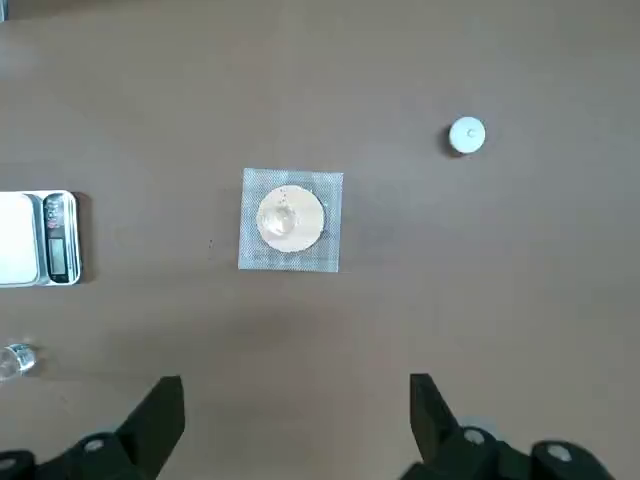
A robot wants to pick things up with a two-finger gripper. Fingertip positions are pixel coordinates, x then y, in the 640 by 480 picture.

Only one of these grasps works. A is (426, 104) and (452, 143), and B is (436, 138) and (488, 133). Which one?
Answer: B

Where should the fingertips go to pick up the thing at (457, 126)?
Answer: [[450, 117], [474, 158]]

